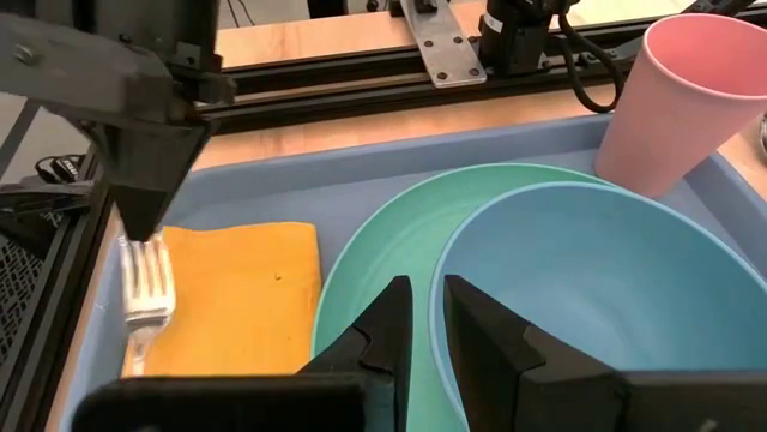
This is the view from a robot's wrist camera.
**To place a caption next to the cup inside the gap between the cup and the gripper, should it sit to the left or right of the cup? Format: JSON**
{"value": "left"}

**For the cup to be deleted by the crop, which half of the frame should be trimmed off, right or left? Format: JSON**
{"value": "right"}

